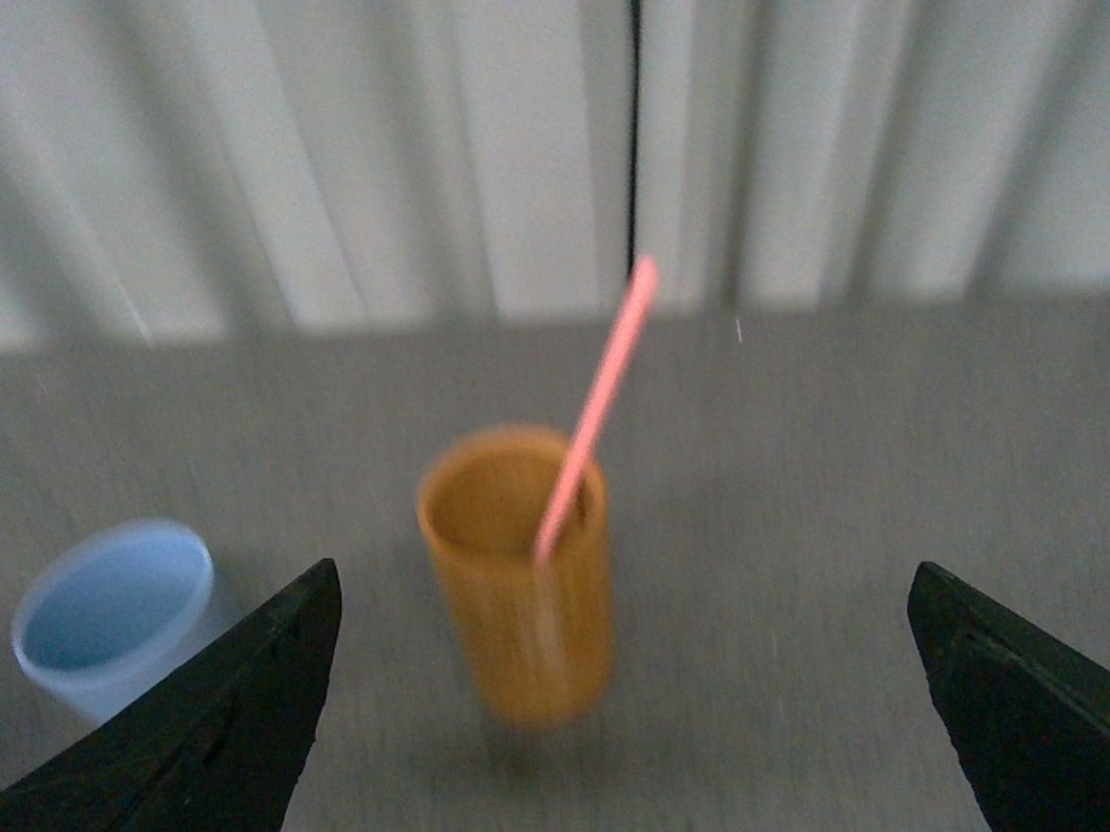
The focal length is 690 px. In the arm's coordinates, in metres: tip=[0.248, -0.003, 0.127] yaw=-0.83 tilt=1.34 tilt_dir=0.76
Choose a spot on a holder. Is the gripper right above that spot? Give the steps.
Holder: pixel (522, 607)
Going straight down, the gripper lands: below the image
Offset right in the image ≈ -0.033 m
Offset up in the image ≈ 0.091 m
Image right, in the arm's axes = (cos(yaw), sin(yaw)) = (cos(-0.83), sin(-0.83)) = (0.675, -0.738)
Image up, in the arm's axes = (-sin(yaw), cos(yaw)) = (0.738, 0.675)
Move = offset right × image right + offset up × image up = -0.033 × (0.675, -0.738) + 0.091 × (0.738, 0.675) = (0.045, 0.086) m
Target = tip + move = (0.248, -0.003) + (0.045, 0.086) = (0.293, 0.083) m
Length of the move = √(0.045² + 0.086²) = 0.097 m
Lined up (within 0.02 m)? 0.097 ≥ 0.02, so no
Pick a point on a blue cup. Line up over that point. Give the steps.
Blue cup: pixel (113, 614)
Going straight down, the gripper lands: below the image
Offset right in the image ≈ -0.239 m
Offset up in the image ≈ 0.120 m
Image right, in the arm's axes = (cos(yaw), sin(yaw)) = (cos(-0.83), sin(-0.83)) = (0.675, -0.738)
Image up, in the arm's axes = (-sin(yaw), cos(yaw)) = (0.738, 0.675)
Move = offset right × image right + offset up × image up = -0.239 × (0.675, -0.738) + 0.120 × (0.738, 0.675) = (-0.073, 0.257) m
Target = tip + move = (0.248, -0.003) + (-0.073, 0.257) = (0.175, 0.254) m
Length of the move = √((-0.073)² + 0.257²) = 0.267 m
Lined up to begin with (within 0.02 m)? 0.267 ≥ 0.02, so no
